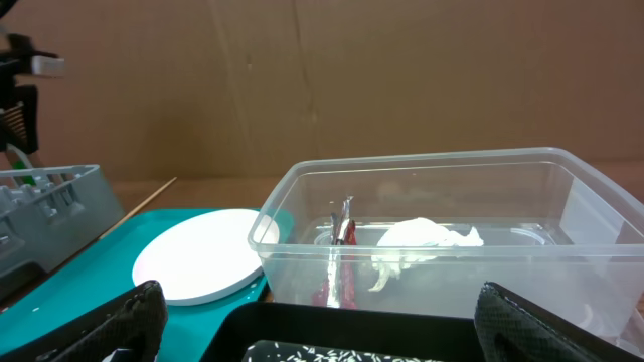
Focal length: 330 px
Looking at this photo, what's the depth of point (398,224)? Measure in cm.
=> 39.1 centimeters
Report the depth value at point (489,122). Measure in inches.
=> 21.6 inches
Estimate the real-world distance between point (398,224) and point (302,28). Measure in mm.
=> 366 millimeters
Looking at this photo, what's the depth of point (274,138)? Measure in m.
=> 0.649 meters
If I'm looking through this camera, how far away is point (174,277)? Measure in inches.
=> 15.7 inches
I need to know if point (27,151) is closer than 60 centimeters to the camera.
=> Yes
